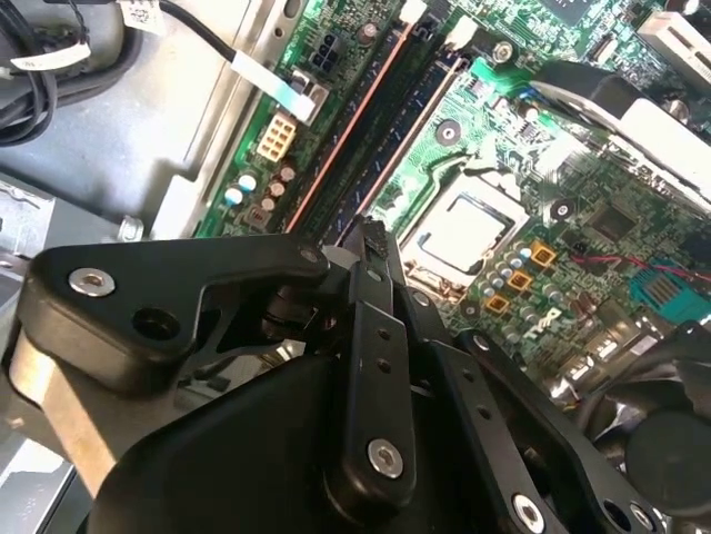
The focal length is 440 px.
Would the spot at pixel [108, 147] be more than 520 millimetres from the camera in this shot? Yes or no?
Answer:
no
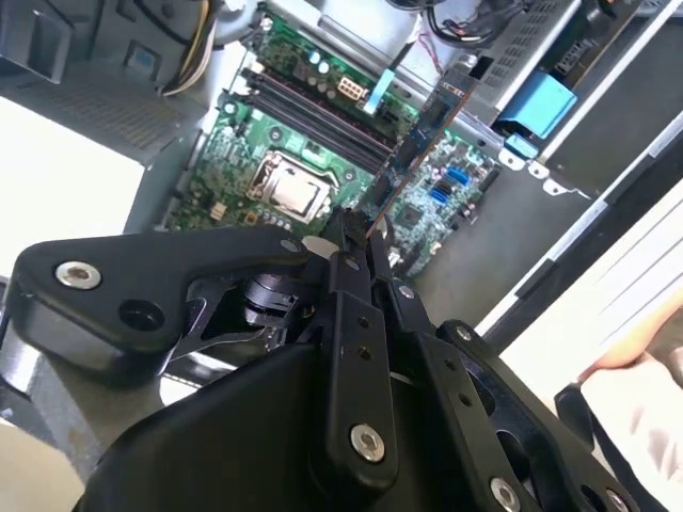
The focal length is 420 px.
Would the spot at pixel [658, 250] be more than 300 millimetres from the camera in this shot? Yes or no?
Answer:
no
